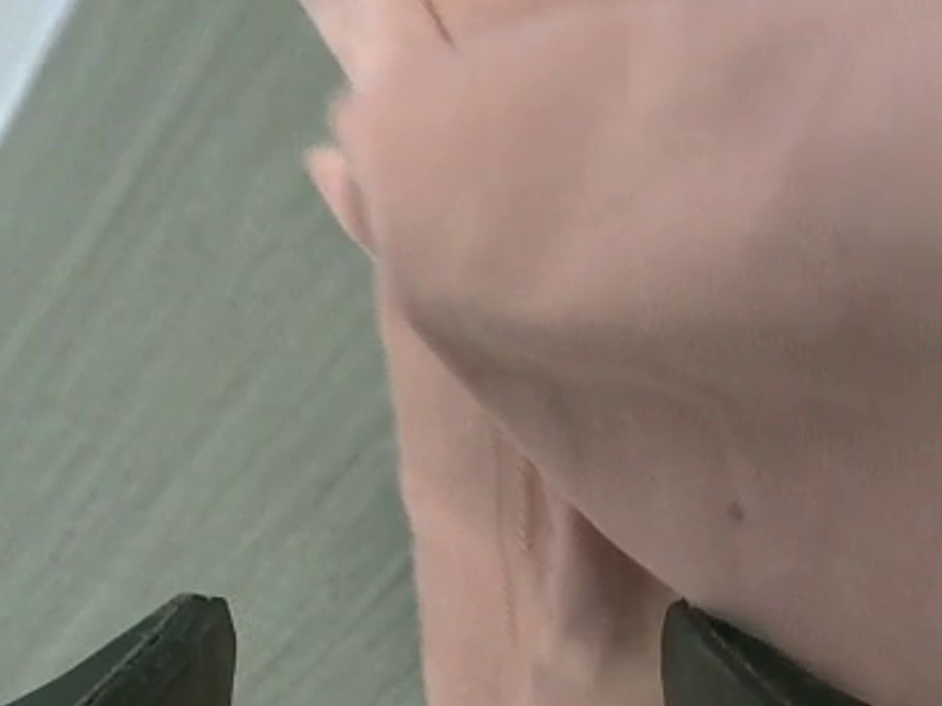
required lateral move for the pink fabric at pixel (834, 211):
right
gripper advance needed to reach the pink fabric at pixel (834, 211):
0.010 m
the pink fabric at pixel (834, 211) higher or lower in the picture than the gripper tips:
higher
